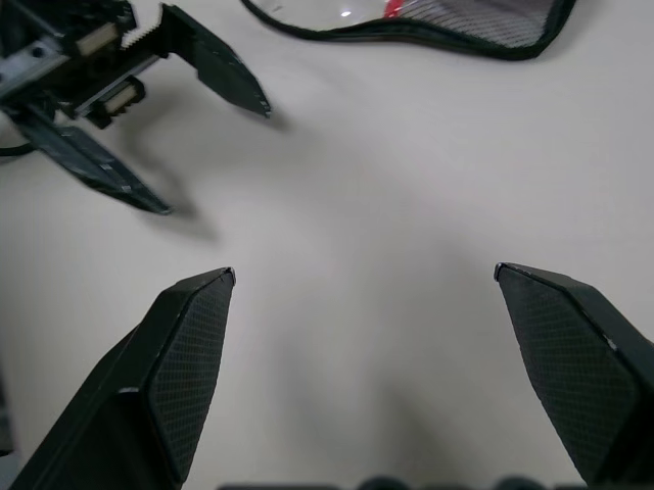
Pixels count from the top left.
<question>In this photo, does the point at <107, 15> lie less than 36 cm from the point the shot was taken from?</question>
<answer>yes</answer>
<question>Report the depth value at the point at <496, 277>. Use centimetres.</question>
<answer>~10.5 cm</answer>
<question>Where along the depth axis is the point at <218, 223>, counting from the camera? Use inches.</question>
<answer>~7.9 in</answer>
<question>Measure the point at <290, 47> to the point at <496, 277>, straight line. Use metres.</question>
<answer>~0.225 m</answer>
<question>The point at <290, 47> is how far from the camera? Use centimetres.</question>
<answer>~26.7 cm</answer>
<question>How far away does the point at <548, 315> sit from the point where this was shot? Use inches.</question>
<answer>~3.1 in</answer>
